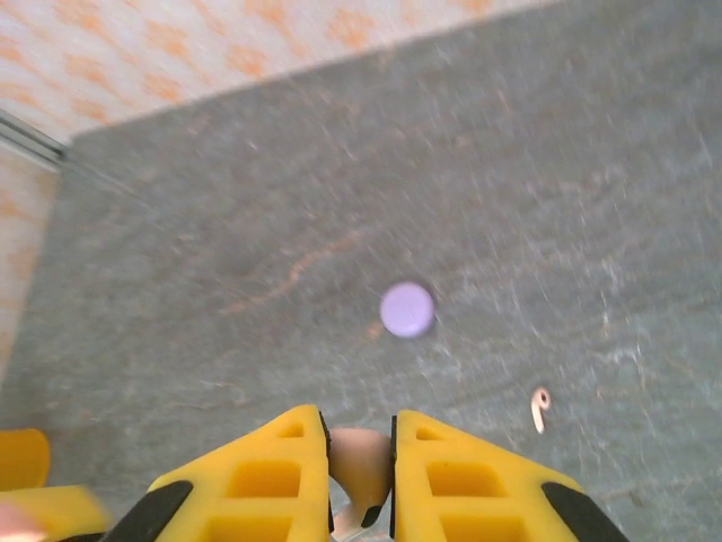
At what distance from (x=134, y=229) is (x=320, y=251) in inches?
11.49

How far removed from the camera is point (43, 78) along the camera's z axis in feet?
1.982

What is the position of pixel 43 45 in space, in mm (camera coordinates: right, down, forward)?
(-405, -278, 550)

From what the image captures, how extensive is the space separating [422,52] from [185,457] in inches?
20.12

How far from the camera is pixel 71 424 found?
524 millimetres

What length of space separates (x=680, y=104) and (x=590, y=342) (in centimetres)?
22.5

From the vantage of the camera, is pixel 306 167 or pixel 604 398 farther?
pixel 306 167

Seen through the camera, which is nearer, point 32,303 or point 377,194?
point 377,194

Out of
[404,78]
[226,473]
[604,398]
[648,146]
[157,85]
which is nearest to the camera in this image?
[226,473]

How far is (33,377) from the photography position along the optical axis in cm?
57.4

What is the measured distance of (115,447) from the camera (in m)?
0.489

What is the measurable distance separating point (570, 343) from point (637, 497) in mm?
113

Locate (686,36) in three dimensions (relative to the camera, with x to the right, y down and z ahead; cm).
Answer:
(29.1, -20.9, 39.7)

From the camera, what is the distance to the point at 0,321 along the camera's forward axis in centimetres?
66.9

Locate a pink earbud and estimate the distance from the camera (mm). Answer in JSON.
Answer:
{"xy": [359, 461], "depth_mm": 90}

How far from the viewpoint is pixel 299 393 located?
1.402 feet

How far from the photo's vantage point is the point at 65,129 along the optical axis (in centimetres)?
71.0

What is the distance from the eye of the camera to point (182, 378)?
1.587ft
